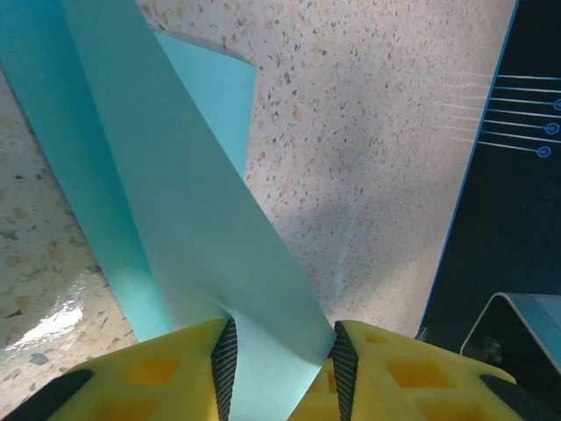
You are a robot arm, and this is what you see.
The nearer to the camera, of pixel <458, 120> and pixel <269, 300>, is pixel <269, 300>.
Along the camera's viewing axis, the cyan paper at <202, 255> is 90 mm out.
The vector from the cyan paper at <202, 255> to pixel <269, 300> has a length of 22 mm.
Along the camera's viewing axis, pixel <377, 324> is 365 mm out.
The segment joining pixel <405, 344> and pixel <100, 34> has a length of 94 mm.
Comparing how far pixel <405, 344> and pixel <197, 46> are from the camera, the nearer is pixel <405, 344>.
